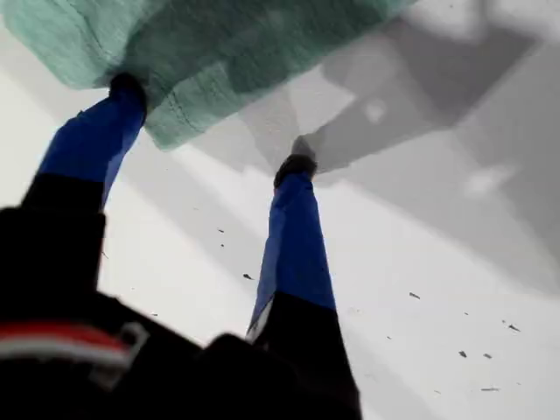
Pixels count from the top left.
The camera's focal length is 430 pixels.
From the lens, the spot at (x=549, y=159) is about 128 millimeters away.
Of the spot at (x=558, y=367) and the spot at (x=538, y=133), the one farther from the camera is the spot at (x=558, y=367).
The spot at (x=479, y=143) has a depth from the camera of 133 millimeters.
